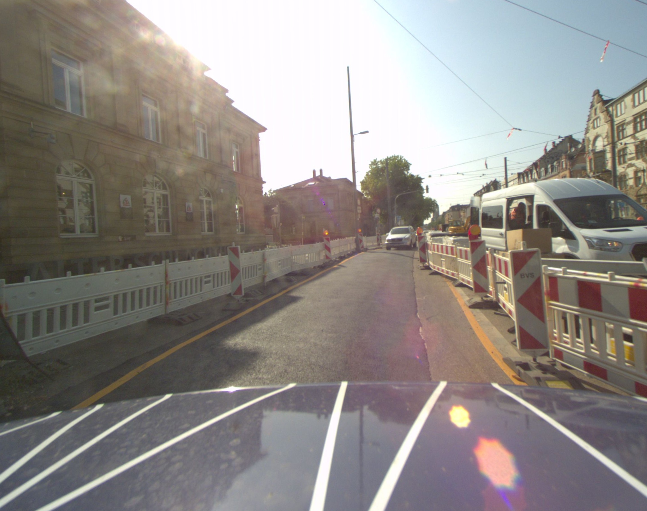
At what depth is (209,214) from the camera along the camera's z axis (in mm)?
18032

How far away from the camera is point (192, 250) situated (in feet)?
52.2

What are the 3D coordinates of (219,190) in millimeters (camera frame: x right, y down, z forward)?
(-6169, -3974, 17984)

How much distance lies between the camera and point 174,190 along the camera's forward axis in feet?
48.6

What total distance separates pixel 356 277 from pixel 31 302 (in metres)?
7.61

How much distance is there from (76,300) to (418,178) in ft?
197

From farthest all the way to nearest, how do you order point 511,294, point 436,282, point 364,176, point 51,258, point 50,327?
1. point 364,176
2. point 51,258
3. point 436,282
4. point 50,327
5. point 511,294

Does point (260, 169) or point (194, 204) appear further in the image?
point (260, 169)

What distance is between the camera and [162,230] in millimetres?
15042

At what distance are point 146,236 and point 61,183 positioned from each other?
363cm

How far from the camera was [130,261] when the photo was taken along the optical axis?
12.3m

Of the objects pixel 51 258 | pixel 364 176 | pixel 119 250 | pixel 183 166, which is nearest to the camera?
pixel 51 258

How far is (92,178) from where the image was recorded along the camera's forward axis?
37.8ft

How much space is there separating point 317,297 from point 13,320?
15.9 ft

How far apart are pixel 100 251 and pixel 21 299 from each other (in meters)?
9.13

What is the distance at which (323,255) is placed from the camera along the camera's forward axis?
13.6m

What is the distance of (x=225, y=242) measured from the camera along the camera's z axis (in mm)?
18496

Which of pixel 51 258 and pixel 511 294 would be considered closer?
pixel 511 294

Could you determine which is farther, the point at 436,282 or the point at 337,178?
the point at 337,178

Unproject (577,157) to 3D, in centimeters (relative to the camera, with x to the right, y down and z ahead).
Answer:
(4762, -1825, 5012)

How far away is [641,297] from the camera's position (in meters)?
3.04

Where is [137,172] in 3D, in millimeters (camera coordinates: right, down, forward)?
(-7903, -3615, 12994)

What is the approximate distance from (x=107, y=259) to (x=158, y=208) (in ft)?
11.4
